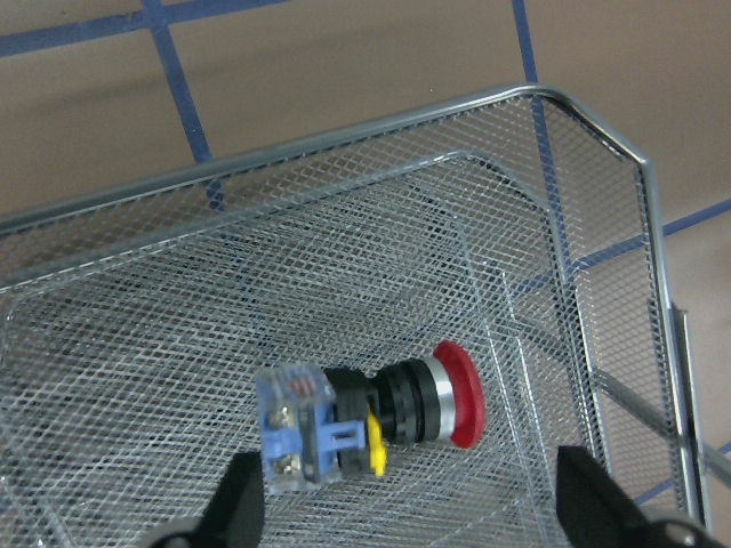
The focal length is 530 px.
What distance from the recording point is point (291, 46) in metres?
0.325

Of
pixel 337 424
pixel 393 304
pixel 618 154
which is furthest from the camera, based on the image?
pixel 393 304

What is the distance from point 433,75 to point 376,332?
0.177 meters

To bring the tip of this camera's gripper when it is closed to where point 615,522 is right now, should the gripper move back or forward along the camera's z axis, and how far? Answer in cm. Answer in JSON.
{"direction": "back", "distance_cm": 4.9}

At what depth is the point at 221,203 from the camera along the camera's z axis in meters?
0.323

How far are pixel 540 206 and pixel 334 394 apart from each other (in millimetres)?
135

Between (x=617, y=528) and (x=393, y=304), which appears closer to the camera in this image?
(x=617, y=528)

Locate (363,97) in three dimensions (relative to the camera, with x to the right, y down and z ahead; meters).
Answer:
(-0.003, -0.114, 0.344)

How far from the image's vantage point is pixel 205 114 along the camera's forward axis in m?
0.314

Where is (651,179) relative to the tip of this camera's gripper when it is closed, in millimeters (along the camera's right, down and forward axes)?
(92, -92, 35)

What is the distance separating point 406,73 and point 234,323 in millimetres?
197

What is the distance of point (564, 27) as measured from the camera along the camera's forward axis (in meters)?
0.387

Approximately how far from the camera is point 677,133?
1.436ft

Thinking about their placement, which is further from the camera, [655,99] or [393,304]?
[655,99]

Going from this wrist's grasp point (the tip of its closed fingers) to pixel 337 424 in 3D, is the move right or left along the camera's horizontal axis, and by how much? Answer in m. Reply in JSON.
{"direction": "left", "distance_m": 0.026}

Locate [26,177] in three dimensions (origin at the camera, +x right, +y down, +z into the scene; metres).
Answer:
(-0.186, -0.053, 0.288)

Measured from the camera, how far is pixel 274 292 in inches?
12.93

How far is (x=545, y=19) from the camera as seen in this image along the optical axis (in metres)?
0.381

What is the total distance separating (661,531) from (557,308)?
0.557 ft

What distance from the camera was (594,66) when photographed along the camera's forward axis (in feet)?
1.316

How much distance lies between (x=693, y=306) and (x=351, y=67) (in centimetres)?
36.6

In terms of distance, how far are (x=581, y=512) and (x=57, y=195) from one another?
11.69 inches

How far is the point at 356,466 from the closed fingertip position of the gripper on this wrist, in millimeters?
101

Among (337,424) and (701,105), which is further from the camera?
(701,105)

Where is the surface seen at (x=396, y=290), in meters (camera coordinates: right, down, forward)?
(0.019, 0.011, 0.355)

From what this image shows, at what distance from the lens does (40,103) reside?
28.5cm

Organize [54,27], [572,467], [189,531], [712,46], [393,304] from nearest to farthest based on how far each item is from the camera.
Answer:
[189,531], [572,467], [54,27], [393,304], [712,46]
